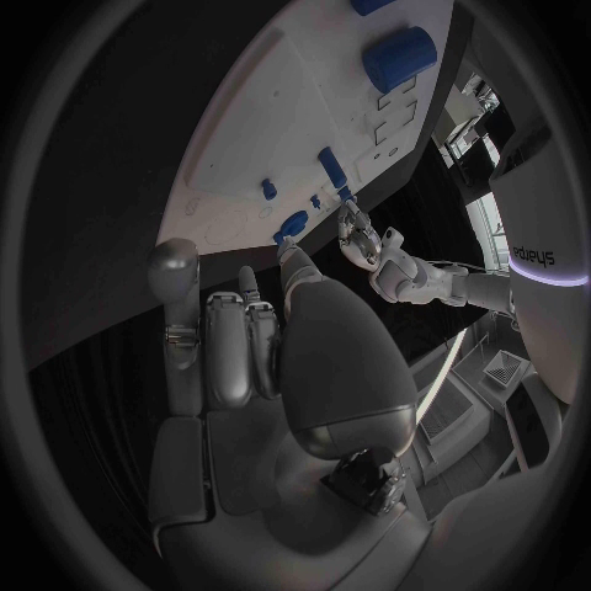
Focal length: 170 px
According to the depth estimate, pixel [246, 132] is 9.2cm from the camera.
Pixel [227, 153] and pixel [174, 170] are 4.8cm apart.
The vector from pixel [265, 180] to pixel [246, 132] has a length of 5.7cm.
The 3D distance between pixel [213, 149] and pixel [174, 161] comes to 3.8cm.
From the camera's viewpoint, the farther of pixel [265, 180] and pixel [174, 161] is pixel [265, 180].
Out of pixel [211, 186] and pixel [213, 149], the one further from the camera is pixel [211, 186].
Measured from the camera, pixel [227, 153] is 9.8cm away.
